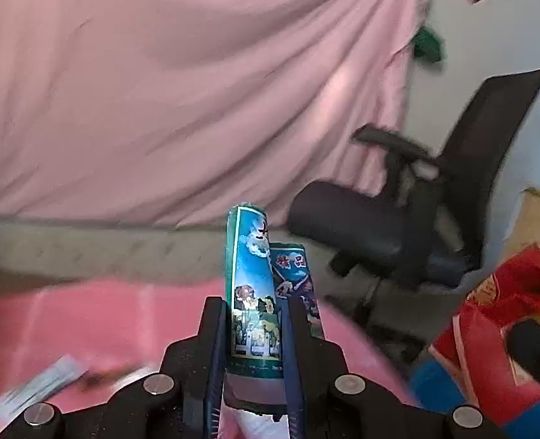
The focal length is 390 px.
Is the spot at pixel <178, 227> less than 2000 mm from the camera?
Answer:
yes
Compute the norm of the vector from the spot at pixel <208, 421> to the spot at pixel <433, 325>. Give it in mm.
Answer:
approximately 1610 mm
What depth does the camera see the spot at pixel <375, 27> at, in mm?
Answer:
approximately 1162 mm
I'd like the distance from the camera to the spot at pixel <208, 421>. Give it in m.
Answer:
approximately 0.069 m
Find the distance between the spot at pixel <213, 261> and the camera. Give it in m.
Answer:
approximately 1.358 m
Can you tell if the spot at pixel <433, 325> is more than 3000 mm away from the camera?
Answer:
no
